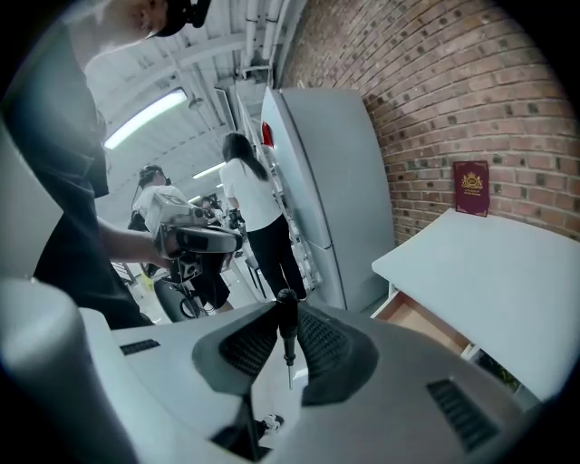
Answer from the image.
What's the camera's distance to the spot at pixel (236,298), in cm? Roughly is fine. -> Roughly 159 cm
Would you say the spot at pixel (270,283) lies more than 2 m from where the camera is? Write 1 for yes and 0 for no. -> 0
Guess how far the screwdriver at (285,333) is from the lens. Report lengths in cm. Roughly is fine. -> Roughly 10 cm
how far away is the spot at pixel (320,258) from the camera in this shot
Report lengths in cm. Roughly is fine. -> Roughly 82 cm
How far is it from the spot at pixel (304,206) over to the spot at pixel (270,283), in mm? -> Roughly 722 mm
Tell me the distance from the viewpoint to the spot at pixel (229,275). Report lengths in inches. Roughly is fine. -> Roughly 84 in
